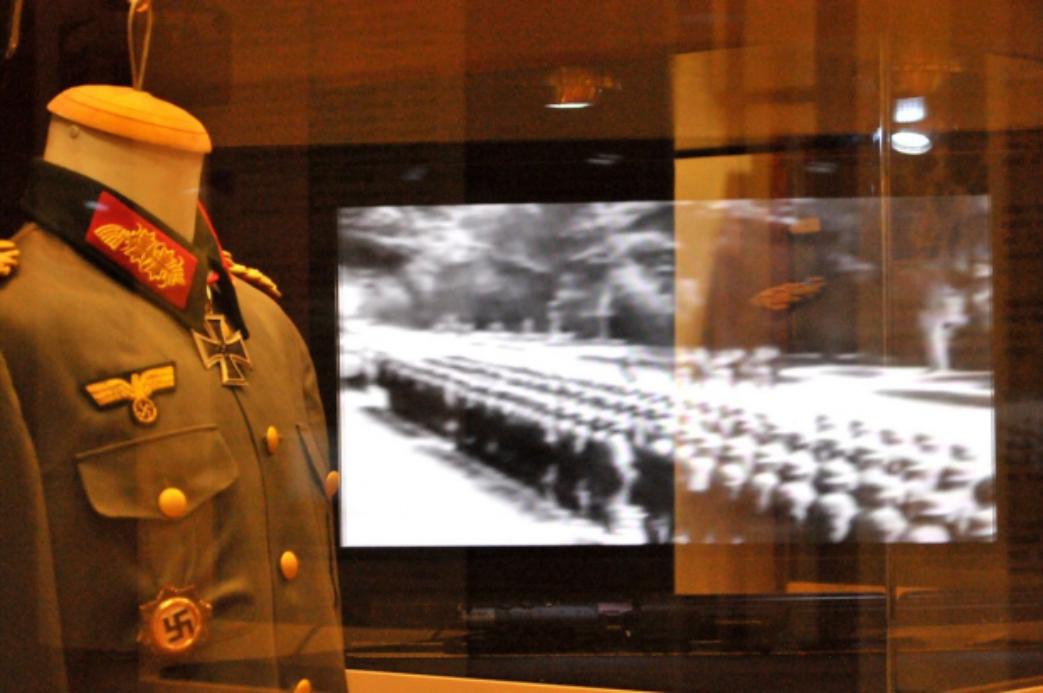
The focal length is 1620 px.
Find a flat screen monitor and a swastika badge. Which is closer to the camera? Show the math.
Flat screen monitor: at (665, 372), depth ~ 199.4 cm
Swastika badge: at (175, 621), depth ~ 145.1 cm
Compare the depths: 145.1 < 199.4
Answer: swastika badge
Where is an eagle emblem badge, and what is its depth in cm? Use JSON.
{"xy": [135, 391], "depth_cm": 145.4}
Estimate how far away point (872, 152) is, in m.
2.008
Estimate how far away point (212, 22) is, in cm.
171.6
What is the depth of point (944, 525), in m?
2.078
